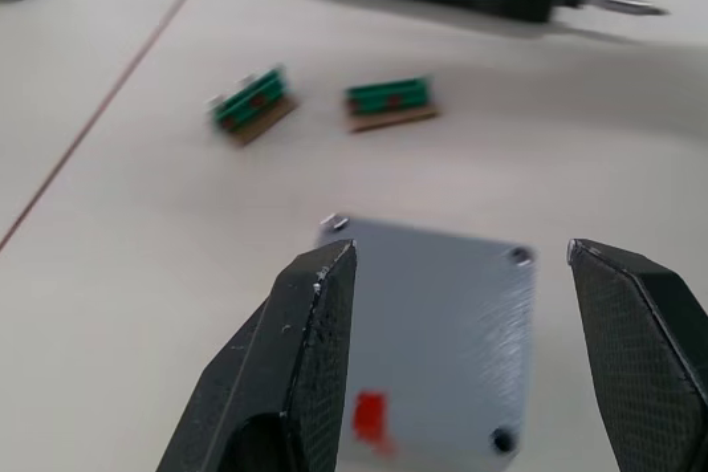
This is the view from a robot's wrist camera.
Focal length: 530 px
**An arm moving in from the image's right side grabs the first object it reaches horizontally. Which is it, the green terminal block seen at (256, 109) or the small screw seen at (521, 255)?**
The small screw

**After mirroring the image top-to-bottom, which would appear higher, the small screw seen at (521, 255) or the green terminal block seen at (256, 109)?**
The small screw

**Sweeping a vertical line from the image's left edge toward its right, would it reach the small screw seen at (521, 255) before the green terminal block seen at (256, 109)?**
No

